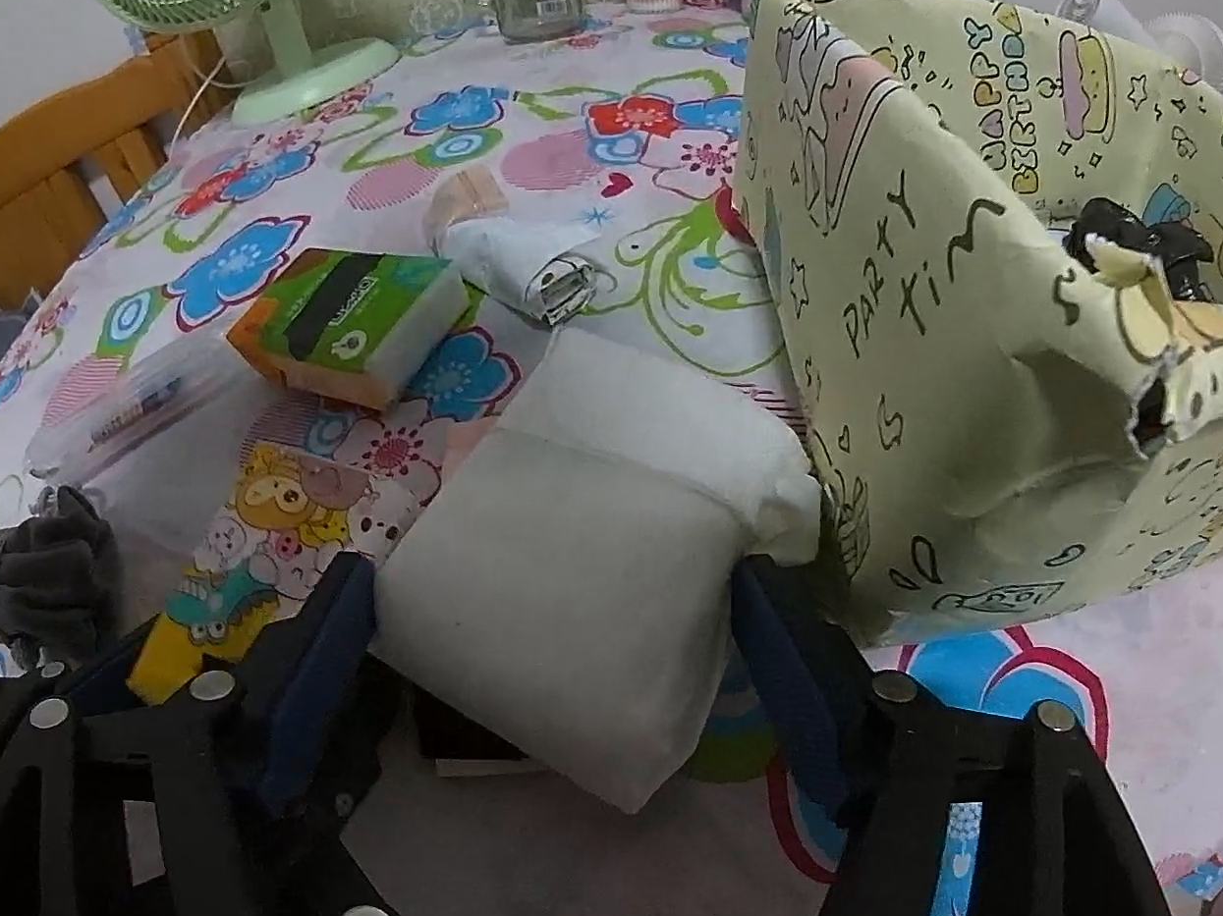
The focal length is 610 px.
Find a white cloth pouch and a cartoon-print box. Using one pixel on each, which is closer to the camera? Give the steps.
White cloth pouch: pixel (555, 597), depth ~ 10.4 cm
Cartoon-print box: pixel (1029, 433), depth ~ 5.1 cm
Compare the depths: 5.1 < 10.4
Answer: cartoon-print box
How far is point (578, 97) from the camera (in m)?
0.336
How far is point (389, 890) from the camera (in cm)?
9.4
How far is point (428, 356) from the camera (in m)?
0.199
